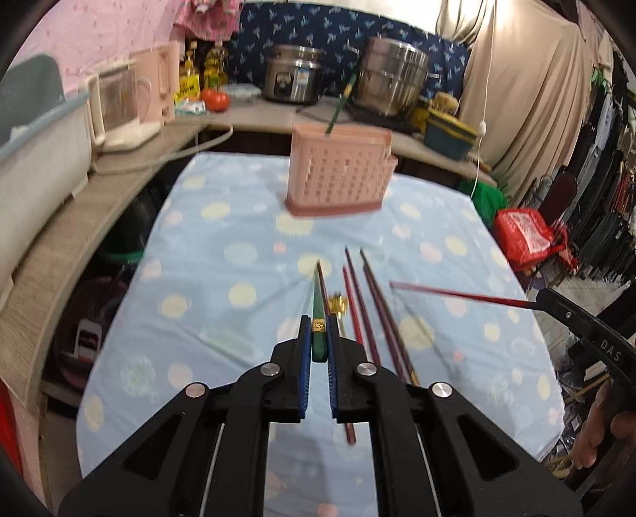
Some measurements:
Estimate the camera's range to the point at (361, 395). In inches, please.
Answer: 2.6 inches.
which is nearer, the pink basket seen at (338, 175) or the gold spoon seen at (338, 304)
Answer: The gold spoon.
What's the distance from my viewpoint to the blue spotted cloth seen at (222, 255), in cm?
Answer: 32.8 centimetres.
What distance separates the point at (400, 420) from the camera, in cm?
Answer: 5.0 centimetres.
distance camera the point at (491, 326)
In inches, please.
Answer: 12.3 inches.
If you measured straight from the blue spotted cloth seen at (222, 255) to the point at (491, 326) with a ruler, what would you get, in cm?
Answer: 43.2 centimetres.
